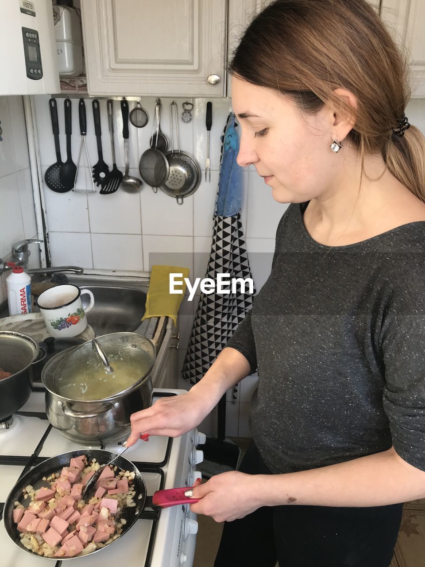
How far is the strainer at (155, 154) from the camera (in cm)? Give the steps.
Endpoints: (156, 99), (156, 191)
True span ≈ 32.9 cm
Span in the image = 191 - 99 = 92 px
Focal length ≈ 470 px
Depth = focal length · true span / span in the image = 470 · 32.9 / 92 = 168.1 cm
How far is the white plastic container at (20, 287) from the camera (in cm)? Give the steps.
Endpoints: (16, 265), (21, 314)
True span ≈ 14.9 cm
Span in the image = √((21 - 16)² + (314 - 265)²) = 49 px
Depth = focal length · true span / span in the image = 470 · 14.9 / 49 = 142.9 cm
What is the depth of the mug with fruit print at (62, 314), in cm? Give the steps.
Endpoints: (37, 304), (94, 304)
True span ≈ 16.0 cm
Span in the image = 94 - 37 = 57 px
Depth = focal length · true span / span in the image = 470 · 16.0 / 57 = 131.9 cm
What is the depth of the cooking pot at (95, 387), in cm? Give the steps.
Endpoints: (42, 384), (152, 384)
True span ≈ 21.5 cm
Span in the image = 152 - 42 = 110 px
Depth = focal length · true span / span in the image = 470 · 21.5 / 110 = 91.9 cm
